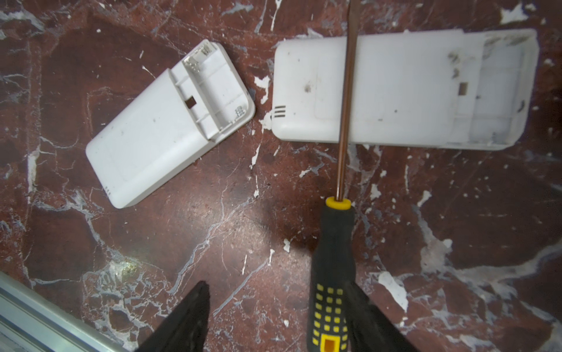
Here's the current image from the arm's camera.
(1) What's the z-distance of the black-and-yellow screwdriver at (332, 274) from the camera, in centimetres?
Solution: Around 10.5 cm.
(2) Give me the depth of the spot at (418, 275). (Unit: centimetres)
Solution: Around 12.6 cm.
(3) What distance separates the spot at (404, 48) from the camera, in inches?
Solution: Around 4.0 in.
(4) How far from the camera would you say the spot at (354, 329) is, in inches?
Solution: Around 3.2 in.
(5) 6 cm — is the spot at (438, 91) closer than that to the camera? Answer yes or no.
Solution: No.
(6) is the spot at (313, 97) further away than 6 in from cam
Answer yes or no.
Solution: No.
